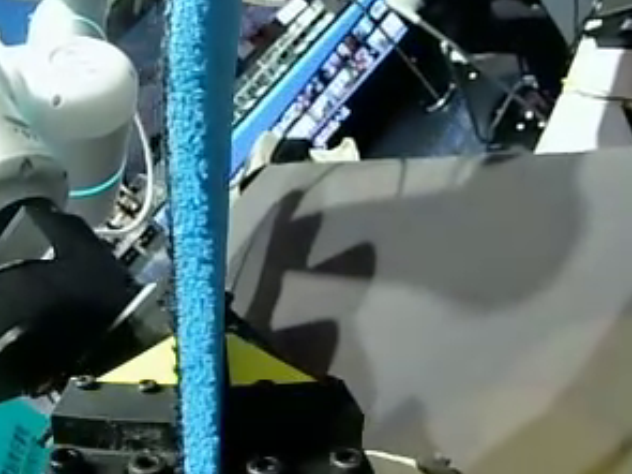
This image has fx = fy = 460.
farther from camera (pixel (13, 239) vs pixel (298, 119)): Pixel (298, 119).
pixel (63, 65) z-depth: 261 mm.
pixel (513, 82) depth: 1535 mm.
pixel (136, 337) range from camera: 185 mm.
